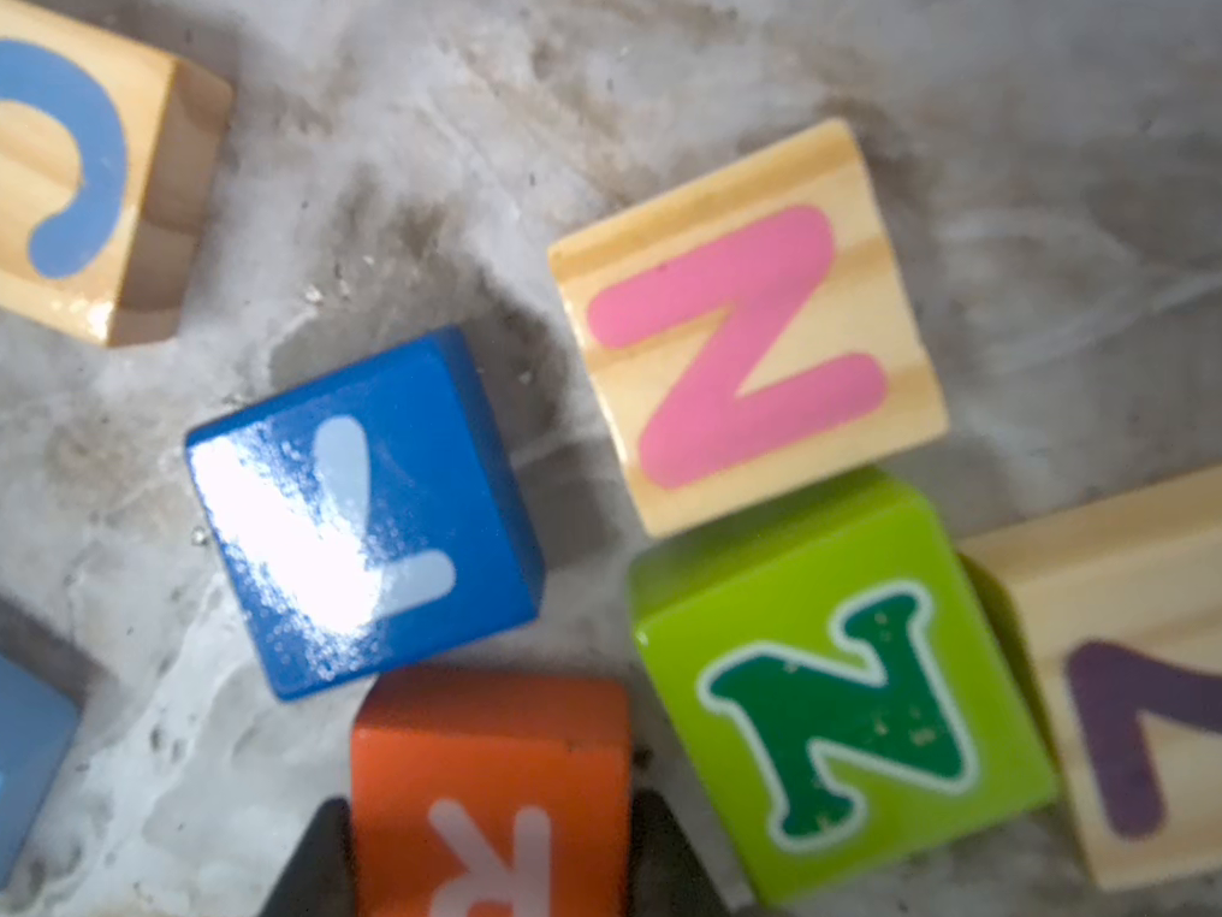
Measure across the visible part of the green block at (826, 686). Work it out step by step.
Physical size ≈ 2.9 cm
Edge pixels: (688, 752), (982, 613)
Size in pixels = √((982 − 688)² + (752 − 613)²) = 325 px
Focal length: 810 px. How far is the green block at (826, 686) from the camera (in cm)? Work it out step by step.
Depth = focal length × physical size / size in pixels = 810 × 2.9 / 325 = 7.2 cm
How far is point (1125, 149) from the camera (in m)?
0.083
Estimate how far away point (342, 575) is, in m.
0.084
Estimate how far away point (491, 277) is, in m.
0.093
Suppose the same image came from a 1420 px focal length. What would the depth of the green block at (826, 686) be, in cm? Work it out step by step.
Depth = focal length × physical size / size in pixels = 1420 × 2.9 / 325 = 12.7 cm
